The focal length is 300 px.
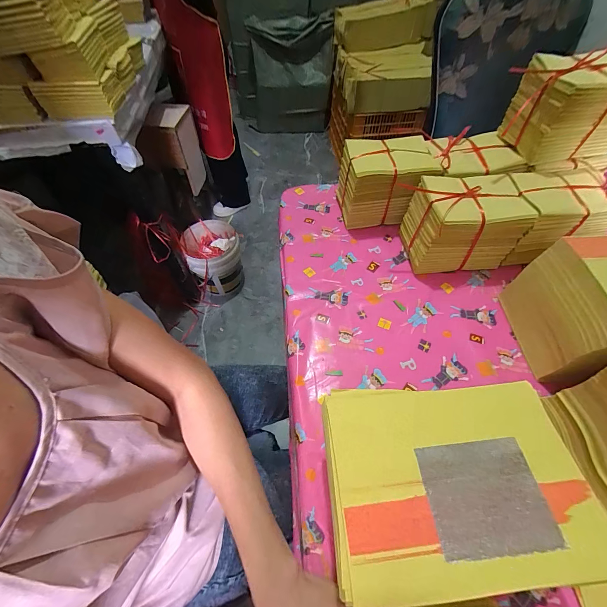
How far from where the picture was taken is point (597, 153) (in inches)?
21.37

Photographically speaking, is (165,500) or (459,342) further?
(459,342)

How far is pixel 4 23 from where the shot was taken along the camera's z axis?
65.5 centimetres

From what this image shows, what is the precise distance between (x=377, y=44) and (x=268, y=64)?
915 mm

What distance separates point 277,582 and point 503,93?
1.41 meters

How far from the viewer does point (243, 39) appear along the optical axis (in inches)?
84.95

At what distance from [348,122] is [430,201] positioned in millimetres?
1536

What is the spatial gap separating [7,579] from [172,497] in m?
0.14

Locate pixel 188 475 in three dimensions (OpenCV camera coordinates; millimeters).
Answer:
(-130, 193, 339)

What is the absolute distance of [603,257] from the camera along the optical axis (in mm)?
390

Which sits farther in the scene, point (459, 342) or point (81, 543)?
point (459, 342)

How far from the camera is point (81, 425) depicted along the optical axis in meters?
0.21

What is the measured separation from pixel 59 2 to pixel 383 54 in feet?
4.77

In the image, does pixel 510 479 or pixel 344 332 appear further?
pixel 344 332

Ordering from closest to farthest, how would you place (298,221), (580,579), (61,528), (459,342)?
(61,528) < (580,579) < (459,342) < (298,221)

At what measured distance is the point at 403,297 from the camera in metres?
0.54

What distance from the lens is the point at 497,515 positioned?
266mm

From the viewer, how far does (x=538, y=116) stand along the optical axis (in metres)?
0.51

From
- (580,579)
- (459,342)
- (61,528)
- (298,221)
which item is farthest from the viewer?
(298,221)

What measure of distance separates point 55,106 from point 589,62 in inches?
42.82

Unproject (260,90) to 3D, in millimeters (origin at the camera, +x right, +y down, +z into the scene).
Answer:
(-338, -1672, 2364)

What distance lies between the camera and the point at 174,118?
1.23 metres

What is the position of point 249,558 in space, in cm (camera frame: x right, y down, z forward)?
(-5.5, 25.8, 30.5)
